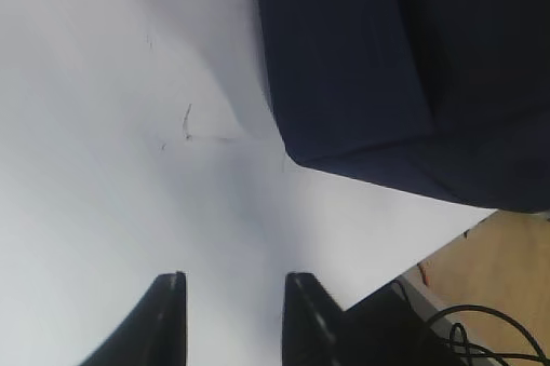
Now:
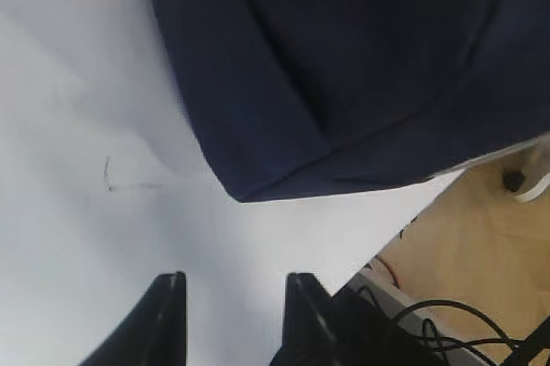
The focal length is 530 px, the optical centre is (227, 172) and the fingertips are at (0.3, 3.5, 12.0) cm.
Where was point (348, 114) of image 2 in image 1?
[463, 99]
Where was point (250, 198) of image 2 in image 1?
[310, 163]
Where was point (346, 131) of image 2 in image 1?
[457, 116]
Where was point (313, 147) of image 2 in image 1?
[414, 125]
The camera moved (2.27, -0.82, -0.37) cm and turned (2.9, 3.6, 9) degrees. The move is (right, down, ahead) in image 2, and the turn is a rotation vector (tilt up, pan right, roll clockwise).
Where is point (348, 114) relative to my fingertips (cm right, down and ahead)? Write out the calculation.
Same point in image 1: (463, 99)
Lens distortion: small
Corrected for the turn = (463, 99) rotated by (-2.9, -3.6, -9) degrees = (411, 95)
Shift in x = 411 - 348 = 63 px
Pixels from centre = 411 - 227 = 184 px
Depth = (focal length * move right - pixels from centre * move ahead) / shift = (530 * 2.27 - 184 * (-0.37)) / 63 = (1203.1 - (-68.08)) / 63 = 1271.18 / 63 = 20.2 cm
Right of the camera = (x - centre x) * depth / focal length = (348 - 227) * 20.2 / 530 = 4.6 cm
Down from the camera = (y - centre y) * depth / focal length = (114 - 172) * 20.2 / 530 = -2.2 cm
Offset = (right, down, depth) - fingertips = (4.6, -2.2, 20.2) - (0.3, 3.5, 12.0) = (4.3, -5.7, 8.2) cm
Is that point where the fingertips would close? no
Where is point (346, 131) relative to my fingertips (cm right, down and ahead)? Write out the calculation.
Same point in image 1: (457, 116)
Lens distortion: small
Corrected for the turn = (457, 116) rotated by (-2.9, -3.6, -9) degrees = (408, 112)
Shift in x = 408 - 346 = 62 px
Pixels from centre = 408 - 227 = 181 px
Depth = (focal length * move right - pixels from centre * move ahead) / shift = (530 * 2.27 - 181 * (-0.37)) / 62 = (1203.1 - (-66.97)) / 62 = 1270.07 / 62 = 20.5 cm
Right of the camera = (x - centre x) * depth / focal length = (346 - 227) * 20.5 / 530 = 4.6 cm
Down from the camera = (y - centre y) * depth / focal length = (131 - 172) * 20.5 / 530 = -1.6 cm
Offset = (right, down, depth) - fingertips = (4.6, -1.6, 20.5) - (0.3, 3.5, 12.0) = (4.3, -5.1, 8.5) cm
Is that point where the fingertips would close? no
